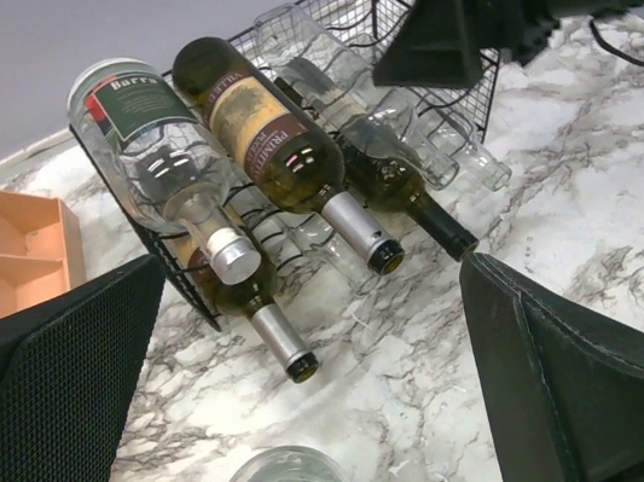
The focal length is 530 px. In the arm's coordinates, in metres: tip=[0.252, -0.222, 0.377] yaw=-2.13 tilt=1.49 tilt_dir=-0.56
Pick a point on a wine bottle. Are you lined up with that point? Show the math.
Wine bottle: pixel (243, 300)
Going straight down, the gripper lands at: (352, 468)
Error right in the picture ≈ -0.092 m
Error up in the picture ≈ 0.130 m
Picture right, in the arm's axes = (cos(yaw), sin(yaw)) = (cos(-2.13), sin(-2.13)) = (-0.531, -0.848)
Picture up, in the arm's axes = (-sin(yaw), cos(yaw)) = (0.848, -0.531)
Move = error right · picture right + error up · picture up = -0.092 · (-0.531, -0.848) + 0.130 · (0.848, -0.531) = (0.159, 0.009) m
Goal = tip + move = (0.252, -0.222) + (0.159, 0.009) = (0.411, -0.213) m
Length of the move = √(0.159² + 0.009²) = 0.159 m
Lined up (within 0.02 m)? 0.159 ≥ 0.02, so no
